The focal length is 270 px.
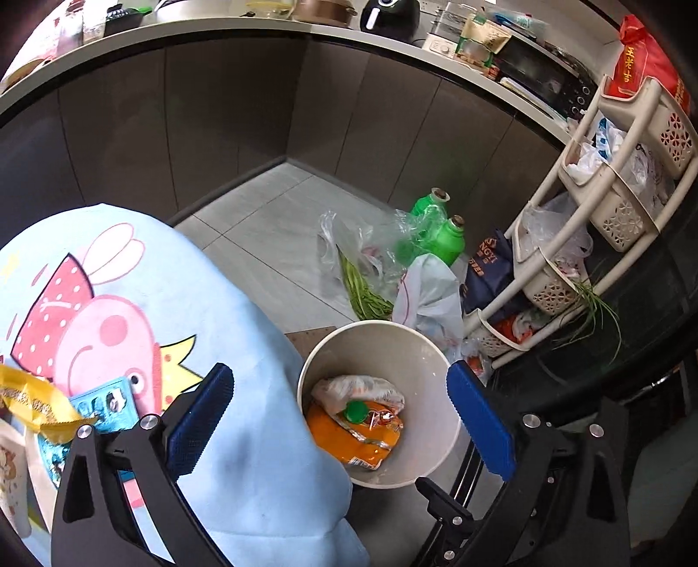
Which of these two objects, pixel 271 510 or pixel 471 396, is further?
pixel 271 510

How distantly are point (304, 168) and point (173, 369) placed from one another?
136.8 centimetres

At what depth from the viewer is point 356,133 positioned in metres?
1.04

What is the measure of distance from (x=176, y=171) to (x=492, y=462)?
1.06m

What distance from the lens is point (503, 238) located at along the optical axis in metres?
0.73

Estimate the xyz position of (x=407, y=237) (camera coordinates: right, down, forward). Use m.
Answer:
(0.193, -0.167, 0.769)

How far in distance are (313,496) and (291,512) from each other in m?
0.02

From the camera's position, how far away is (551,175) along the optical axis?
57.4 cm

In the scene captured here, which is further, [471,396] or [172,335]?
[172,335]

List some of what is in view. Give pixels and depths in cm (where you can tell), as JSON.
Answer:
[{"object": "white trash bucket", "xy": [439, 361], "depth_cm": 31.4}, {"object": "orange bag", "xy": [349, 440], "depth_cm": 34.2}, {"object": "blue blister pack", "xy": [100, 403]}, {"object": "light blue cartoon cloth", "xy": [130, 305], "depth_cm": 15.8}, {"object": "yellow wrapper", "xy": [35, 403]}, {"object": "green lid", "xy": [356, 411], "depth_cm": 38.1}]

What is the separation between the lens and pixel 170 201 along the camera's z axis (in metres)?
0.81

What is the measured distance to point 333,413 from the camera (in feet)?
1.20

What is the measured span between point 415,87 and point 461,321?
2.856 feet

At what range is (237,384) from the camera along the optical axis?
0.15m

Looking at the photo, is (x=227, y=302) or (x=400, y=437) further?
(x=400, y=437)

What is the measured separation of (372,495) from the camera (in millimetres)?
581

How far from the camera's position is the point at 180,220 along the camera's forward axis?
0.92 m

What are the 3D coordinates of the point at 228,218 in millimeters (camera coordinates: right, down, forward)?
(-468, -306, 998)
